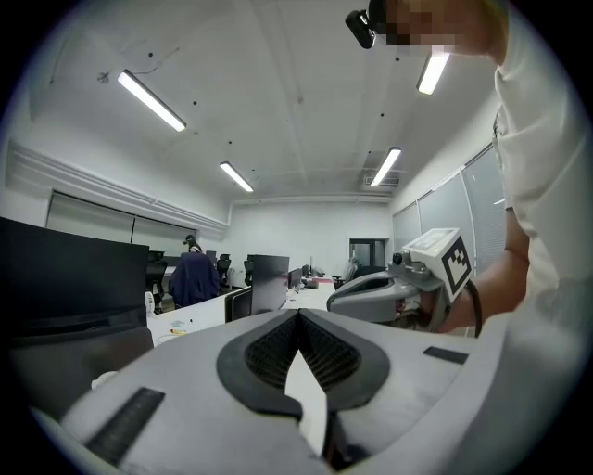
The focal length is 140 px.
**Can you tell if point [319, 128] is more than 5 m away from the camera? Yes or no?**
No

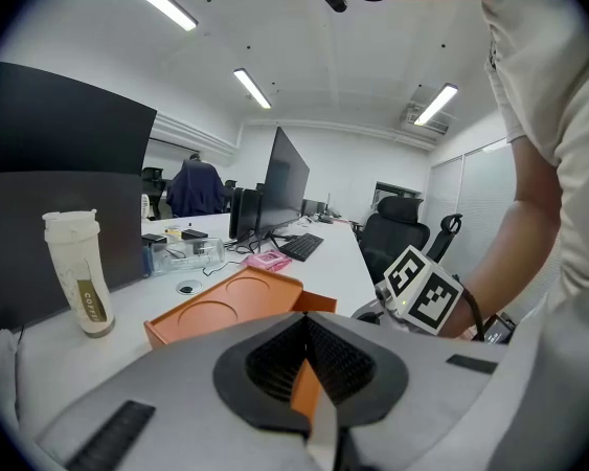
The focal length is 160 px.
**Can you tell if point [399, 277] is more than 0.38 m away from the camera? Yes or no?**
No

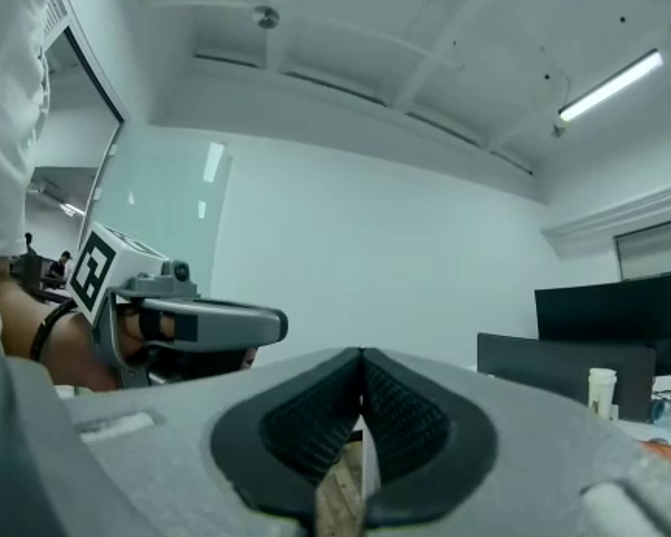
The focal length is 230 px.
**Can you tell if point [389, 300] is more than 0.9 m away from the camera? Yes or no?**
Yes

